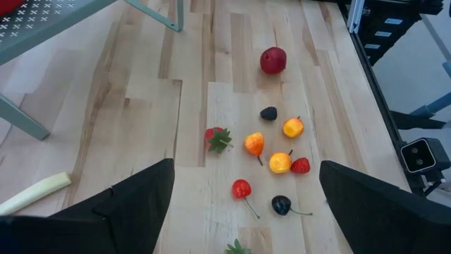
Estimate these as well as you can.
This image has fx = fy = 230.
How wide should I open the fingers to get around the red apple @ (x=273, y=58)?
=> About 4.5 cm.
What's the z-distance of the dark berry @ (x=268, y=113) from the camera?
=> It's 36.2 cm away.
